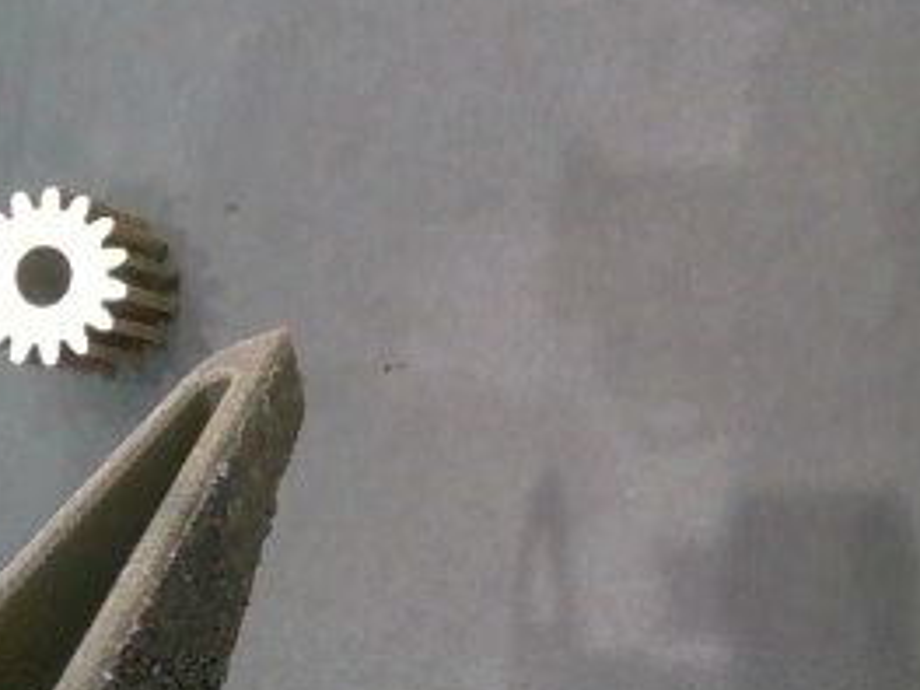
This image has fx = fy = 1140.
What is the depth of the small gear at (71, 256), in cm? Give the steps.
Real size ≈ 4.0 cm
Edge pixels: (61, 367), (77, 196)
Apparent size = √((77 - 61)² + (367 - 196)²) = 172 px
Depth = focal length · real size / apparent size = 1140 · 4.0 / 172 = 26.5 cm
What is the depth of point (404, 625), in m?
0.276
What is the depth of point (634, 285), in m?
0.274
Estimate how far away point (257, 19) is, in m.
0.289
